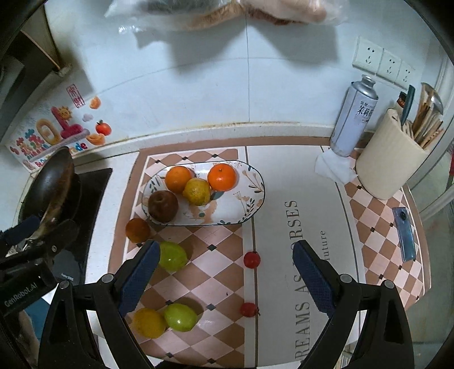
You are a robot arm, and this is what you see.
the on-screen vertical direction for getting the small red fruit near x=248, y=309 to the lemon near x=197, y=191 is up
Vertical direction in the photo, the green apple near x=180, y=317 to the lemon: up.
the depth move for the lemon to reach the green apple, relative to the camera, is closer
